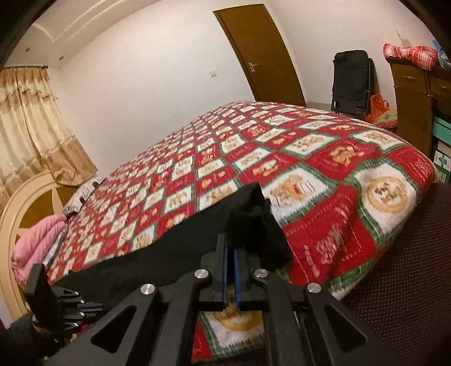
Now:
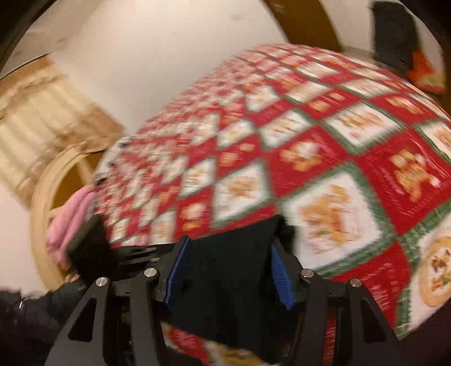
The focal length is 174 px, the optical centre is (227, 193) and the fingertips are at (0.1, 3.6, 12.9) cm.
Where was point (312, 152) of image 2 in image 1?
[273, 165]
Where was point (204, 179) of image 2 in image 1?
[183, 199]
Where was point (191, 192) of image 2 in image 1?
[171, 210]
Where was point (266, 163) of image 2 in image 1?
[238, 179]
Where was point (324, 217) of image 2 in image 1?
[288, 190]
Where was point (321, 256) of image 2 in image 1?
[291, 207]
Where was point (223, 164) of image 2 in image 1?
[200, 187]
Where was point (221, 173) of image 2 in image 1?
[200, 192]
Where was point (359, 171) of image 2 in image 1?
[307, 165]
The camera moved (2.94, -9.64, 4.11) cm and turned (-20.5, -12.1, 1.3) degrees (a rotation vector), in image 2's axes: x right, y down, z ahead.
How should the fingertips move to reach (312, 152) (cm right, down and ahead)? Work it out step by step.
Match in image 1: (273, 165)
Lens distortion: significant, but it mostly cancels in the depth
Corrected for the turn = (273, 165) rotated by (20.5, 12.1, -1.3) degrees = (324, 86)
Shift in y = 86 - 152 = -66 px
Pixels from centre = 86 - 193 = -107 px
Depth = (focal length × move down - pixels from centre × move ahead) / shift = (174 × (-9.64) - (-107) × 4.11) / (-66) = (-1677.36 - (-439.77)) / (-66) = -1237.59 / (-66) = 18.8 cm
Right of the camera ≈ 10.3 cm
Down from the camera ≈ -4.9 cm
Offset = (right, down, depth) - fingertips = (10.3, -4.9, 18.8) - (0.1, 3.6, 12.9) = (10.2, -8.5, 5.9) cm
Between the fingers? no
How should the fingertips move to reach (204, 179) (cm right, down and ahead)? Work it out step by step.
Match in image 1: (183, 199)
Lens distortion: small
Corrected for the turn = (183, 199) rotated by (20.5, 12.1, -1.3) degrees = (219, 136)
Shift in y = 136 - 179 = -43 px
Pixels from centre = 136 - 193 = -57 px
Depth = (focal length × move down - pixels from centre × move ahead) / shift = (174 × (-9.64) - (-57) × 4.11) / (-43) = (-1677.36 - (-234.27)) / (-43) = -1443.09 / (-43) = 33.6 cm
Right of the camera = (x - centre x) × depth / focal length = (204 - 227) × 33.6 / 174 = -4.4 cm
Down from the camera = (y - centre y) × depth / focal length = (179 - 193) × 33.6 / 174 = -2.7 cm
Offset = (right, down, depth) - fingertips = (-4.4, -2.7, 33.6) - (0.1, 3.6, 12.9) = (-4.5, -6.3, 20.7) cm
Between the fingers? no
